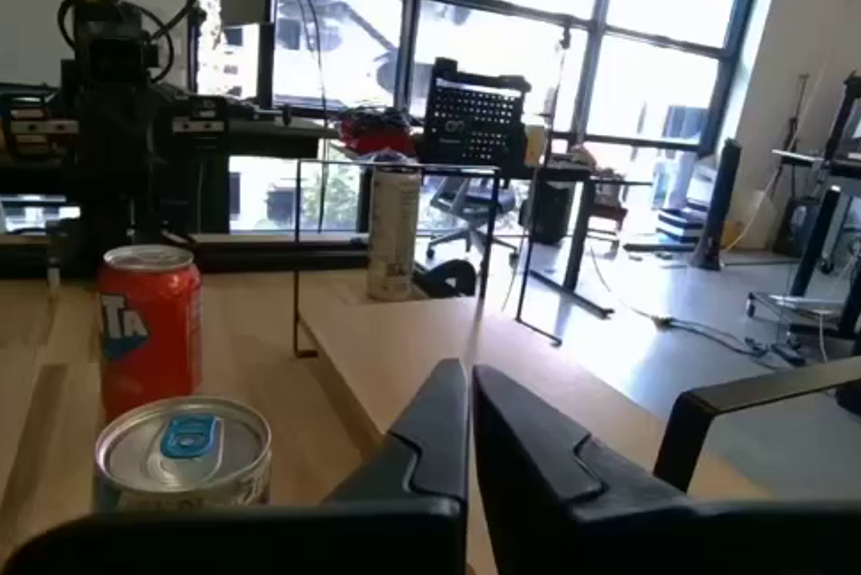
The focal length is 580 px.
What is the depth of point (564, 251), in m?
4.06
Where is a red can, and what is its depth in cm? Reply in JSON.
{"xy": [150, 275], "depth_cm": 34.9}
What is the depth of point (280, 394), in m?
0.47
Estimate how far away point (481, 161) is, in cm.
256.3
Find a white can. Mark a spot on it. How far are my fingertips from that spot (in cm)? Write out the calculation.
Where the fingertips would meet: pixel (483, 385), depth ~ 10.9 cm
White can: pixel (394, 219), depth ~ 66.4 cm
Ahead = object depth - fingertip depth = 66.4 - 10.9 = 55.5 cm
Right of the fingertips ~ -4.9 cm
Down from the fingertips ~ -9.6 cm
Distance = sqrt(ahead**2 + right**2 + down**2) = sqrt(55.5**2 + (-4.9)**2 + (-9.6)**2) = 56.5 cm
